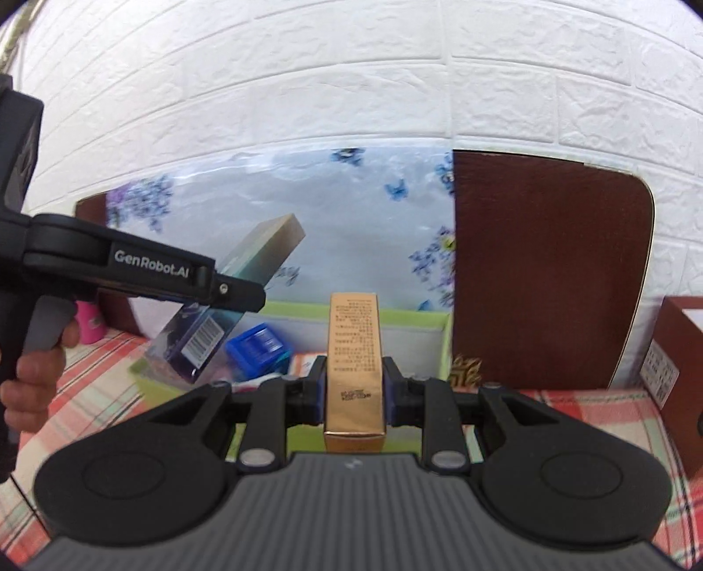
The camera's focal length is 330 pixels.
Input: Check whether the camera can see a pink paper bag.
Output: no
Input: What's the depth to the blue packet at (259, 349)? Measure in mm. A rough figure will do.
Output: 330 mm
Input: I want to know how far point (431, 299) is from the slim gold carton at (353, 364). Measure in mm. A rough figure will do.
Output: 196 mm
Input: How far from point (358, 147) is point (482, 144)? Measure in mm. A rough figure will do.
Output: 117 mm
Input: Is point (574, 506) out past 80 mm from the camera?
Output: no
